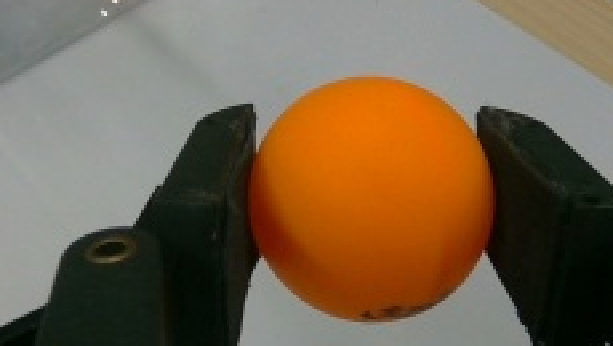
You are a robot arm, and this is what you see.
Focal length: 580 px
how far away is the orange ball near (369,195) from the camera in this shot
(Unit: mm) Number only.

77

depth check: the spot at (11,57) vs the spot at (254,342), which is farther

spot at (11,57)

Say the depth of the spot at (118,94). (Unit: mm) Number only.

320

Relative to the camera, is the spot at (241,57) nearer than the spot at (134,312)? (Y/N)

N

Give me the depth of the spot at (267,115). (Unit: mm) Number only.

316

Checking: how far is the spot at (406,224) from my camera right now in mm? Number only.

77

